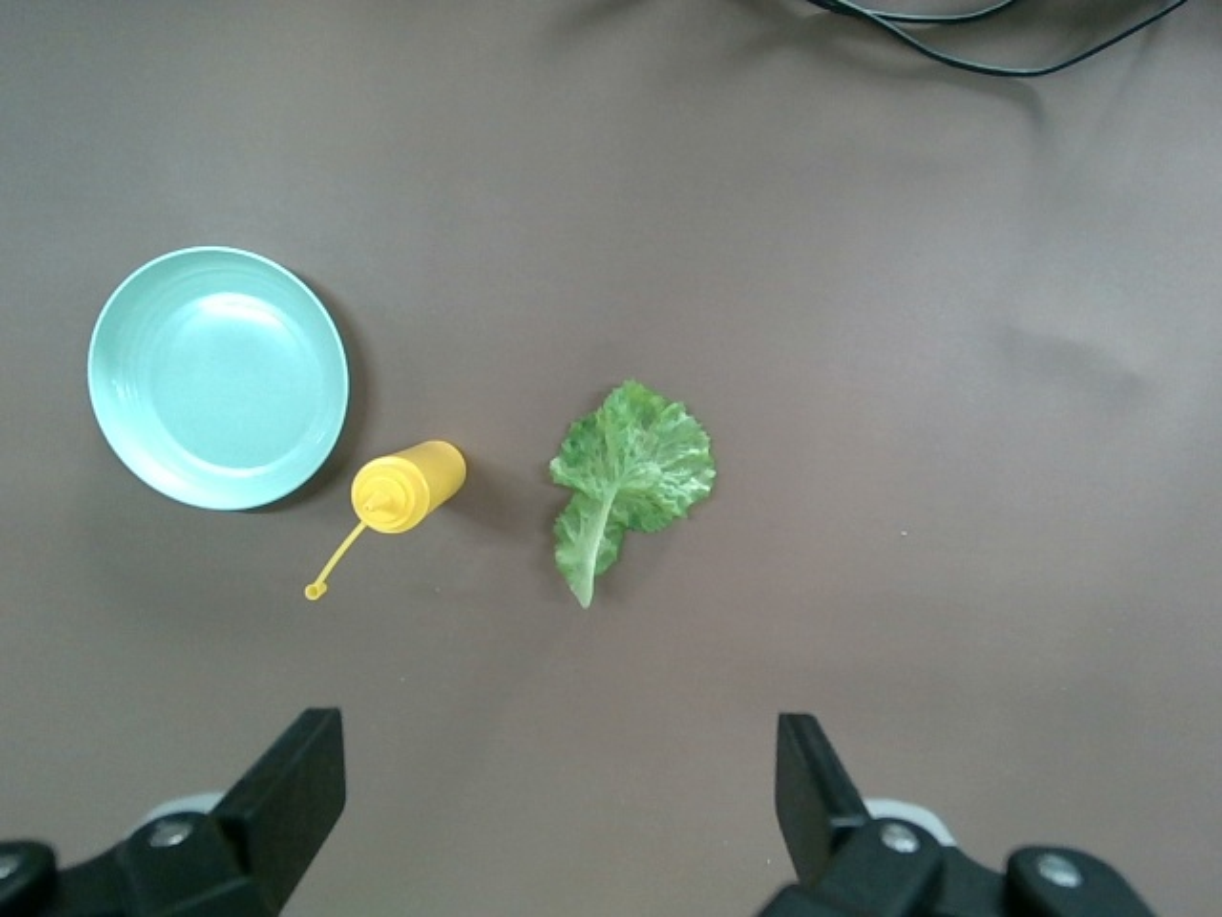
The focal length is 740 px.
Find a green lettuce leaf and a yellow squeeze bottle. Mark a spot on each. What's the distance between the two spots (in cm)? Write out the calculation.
Green lettuce leaf: at (629, 469), depth ≈ 57.1 cm
Yellow squeeze bottle: at (403, 484), depth ≈ 44.5 cm
Gap across the image ≈ 13.8 cm
Depth gap = 57.1 − 44.5 = 12.6 cm
Straight-line distance = √(gap across the image² + depth gap²) = √(13.8² + 12.6²) = 18.7 cm
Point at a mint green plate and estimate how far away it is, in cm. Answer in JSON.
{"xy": [218, 375], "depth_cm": 57.7}
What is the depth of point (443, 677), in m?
0.611
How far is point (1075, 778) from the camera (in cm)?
62.0
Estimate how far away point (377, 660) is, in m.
0.609
